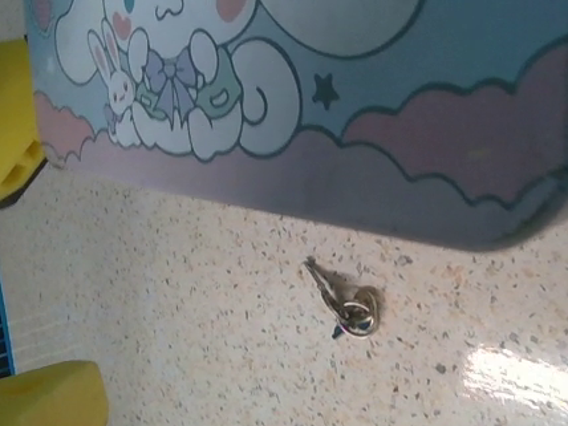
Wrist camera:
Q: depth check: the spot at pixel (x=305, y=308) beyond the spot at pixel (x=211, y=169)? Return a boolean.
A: True
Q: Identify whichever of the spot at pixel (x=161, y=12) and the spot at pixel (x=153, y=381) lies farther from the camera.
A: The spot at pixel (x=153, y=381).
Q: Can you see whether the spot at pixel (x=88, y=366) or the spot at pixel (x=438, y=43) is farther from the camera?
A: The spot at pixel (x=88, y=366).
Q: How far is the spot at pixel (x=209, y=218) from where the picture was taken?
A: ~25.6 centimeters.
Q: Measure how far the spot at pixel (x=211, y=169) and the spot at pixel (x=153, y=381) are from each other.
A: ~26.3 centimeters.
